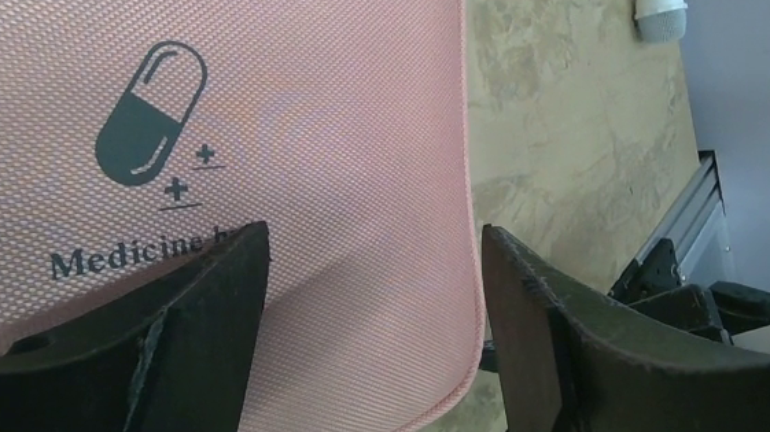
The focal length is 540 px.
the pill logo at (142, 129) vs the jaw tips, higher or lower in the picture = higher
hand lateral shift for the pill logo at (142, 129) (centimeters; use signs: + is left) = +5.4
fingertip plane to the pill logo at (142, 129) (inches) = 0.3
